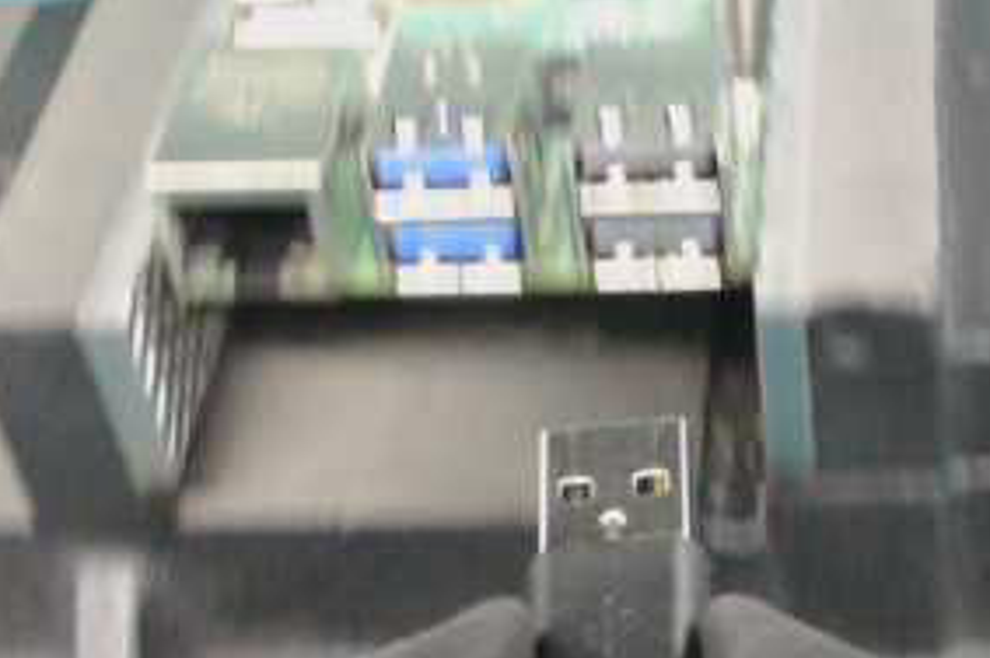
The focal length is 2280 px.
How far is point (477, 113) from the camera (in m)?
0.198
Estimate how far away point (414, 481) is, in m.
0.222
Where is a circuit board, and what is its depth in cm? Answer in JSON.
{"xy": [481, 82], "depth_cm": 20.2}
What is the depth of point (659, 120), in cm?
19.5
